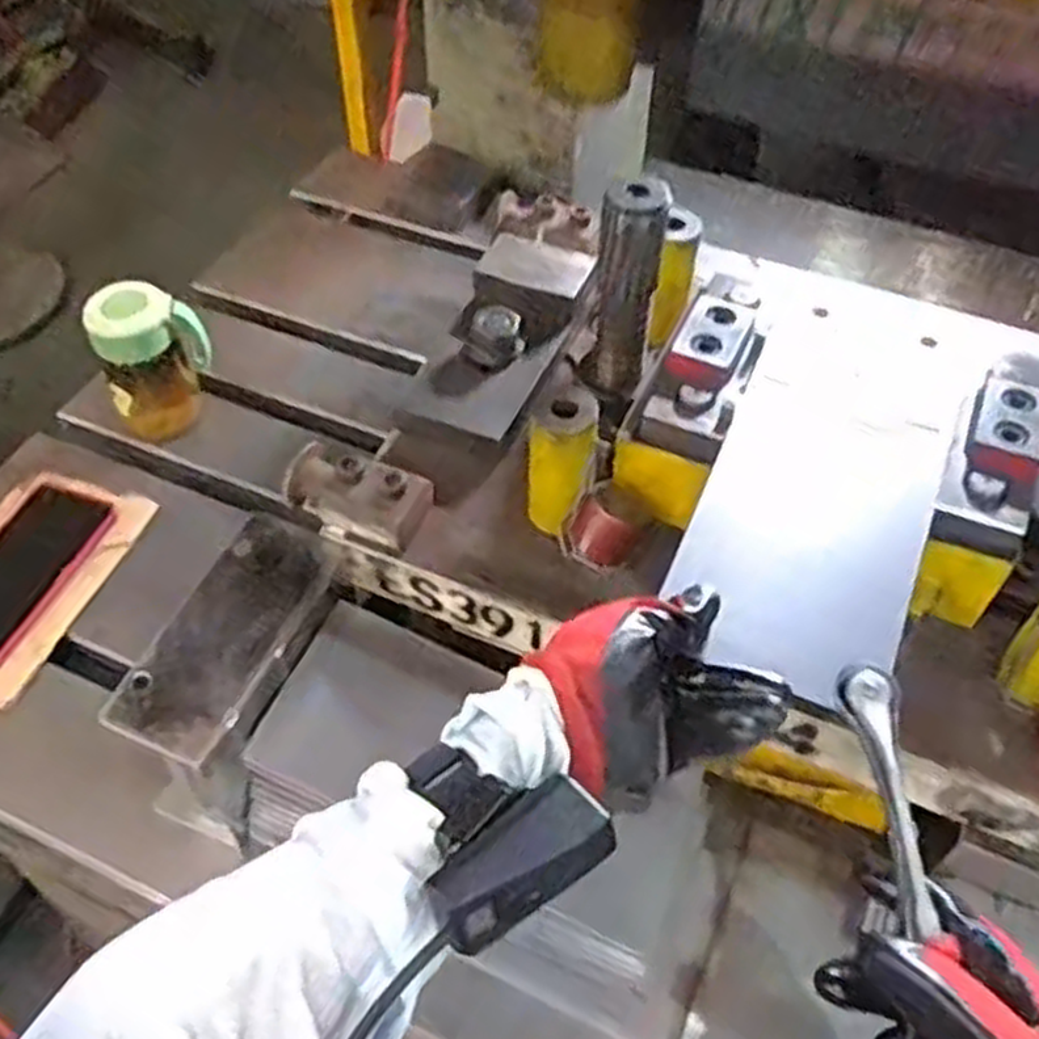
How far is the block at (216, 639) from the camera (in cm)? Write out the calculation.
Edges: (313, 534), (145, 746)
True size ≈ 16.4 cm
Size in pixels = √((313 - 145)² + (746 - 534)²) = 270 px
Focal length ≈ 1000 px
Distance = focal length × true size / size in pixels = 1000 × 16.4 / 270 = 60.7 cm
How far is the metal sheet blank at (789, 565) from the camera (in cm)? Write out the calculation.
Edges: (884, 386), (763, 670)
True size ≈ 17.0 cm
Size in pixels = √((884 - 763)² + (670 - 386)²) = 309 px
Distance = focal length × true size / size in pixels = 1000 × 17.0 / 309 = 55.0 cm
